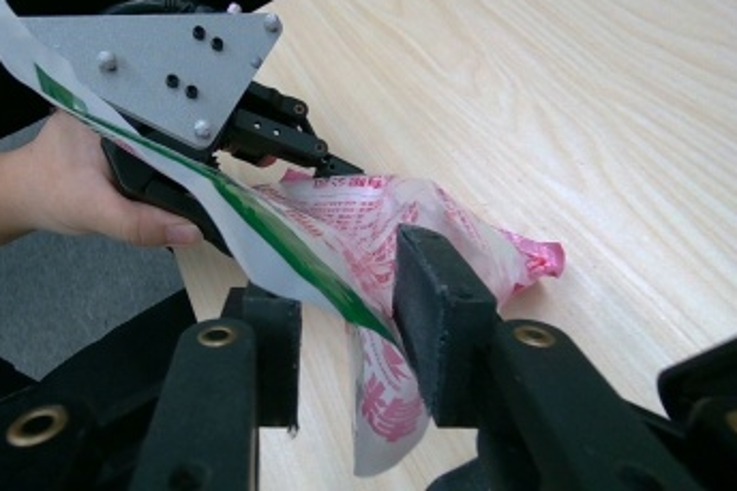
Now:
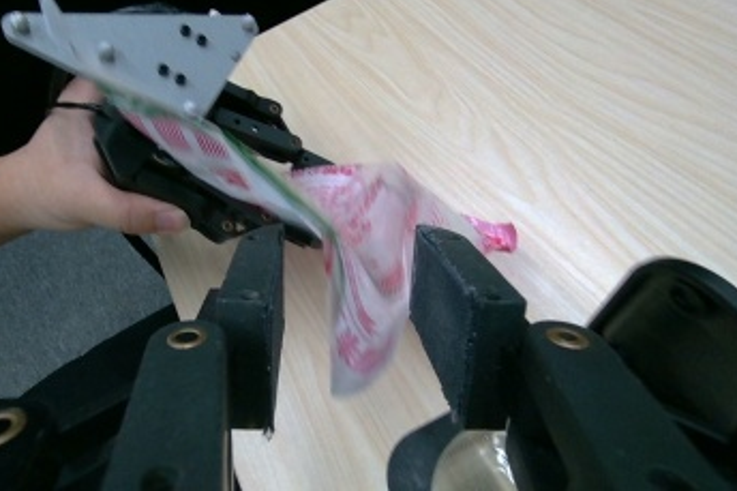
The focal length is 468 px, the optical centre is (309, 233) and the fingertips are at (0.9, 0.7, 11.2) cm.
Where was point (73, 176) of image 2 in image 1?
[80, 182]
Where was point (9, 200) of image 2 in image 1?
[14, 202]
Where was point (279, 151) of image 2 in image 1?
[302, 156]
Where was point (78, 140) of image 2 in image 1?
[84, 142]
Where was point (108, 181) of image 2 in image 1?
[116, 188]
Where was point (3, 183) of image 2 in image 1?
[7, 183]
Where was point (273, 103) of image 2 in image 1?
[297, 103]
